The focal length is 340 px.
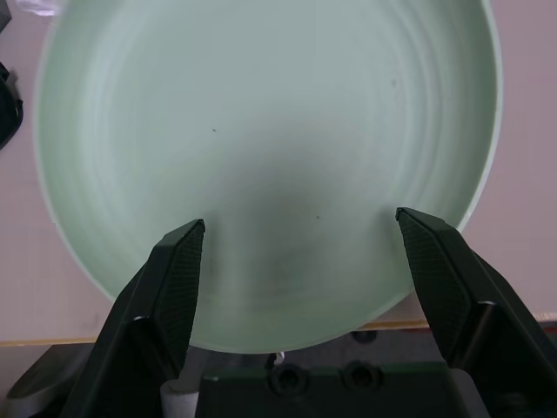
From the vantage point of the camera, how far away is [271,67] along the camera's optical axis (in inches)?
6.79

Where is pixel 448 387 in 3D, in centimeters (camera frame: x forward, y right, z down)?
(5.8, 2.9, 3.1)

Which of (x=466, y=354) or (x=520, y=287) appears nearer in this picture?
(x=466, y=354)

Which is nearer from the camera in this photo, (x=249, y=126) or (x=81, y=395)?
(x=81, y=395)

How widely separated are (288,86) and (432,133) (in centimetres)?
7.0

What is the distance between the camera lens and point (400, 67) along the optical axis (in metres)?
0.148

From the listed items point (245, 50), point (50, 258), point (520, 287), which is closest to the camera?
point (520, 287)

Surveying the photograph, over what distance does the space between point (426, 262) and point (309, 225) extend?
0.206ft

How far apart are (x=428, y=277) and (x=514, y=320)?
30 mm

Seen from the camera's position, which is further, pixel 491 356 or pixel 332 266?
pixel 332 266

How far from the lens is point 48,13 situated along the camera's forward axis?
0.865 feet

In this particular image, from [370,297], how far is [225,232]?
2.95 inches

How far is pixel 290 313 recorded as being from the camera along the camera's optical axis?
0.491 ft

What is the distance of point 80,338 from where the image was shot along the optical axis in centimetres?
20.7

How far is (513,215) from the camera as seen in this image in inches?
4.81

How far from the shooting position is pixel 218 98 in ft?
0.597

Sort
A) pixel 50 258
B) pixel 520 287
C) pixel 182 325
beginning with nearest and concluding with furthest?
pixel 182 325, pixel 520 287, pixel 50 258

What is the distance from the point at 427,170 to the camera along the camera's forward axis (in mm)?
140

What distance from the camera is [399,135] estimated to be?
146mm

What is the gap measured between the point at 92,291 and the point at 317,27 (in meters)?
0.196

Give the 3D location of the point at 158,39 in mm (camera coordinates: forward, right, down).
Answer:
(192, -66, -95)

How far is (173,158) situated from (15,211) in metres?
0.157

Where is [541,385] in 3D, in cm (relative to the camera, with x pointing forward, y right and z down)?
(6.2, 4.9, 3.2)
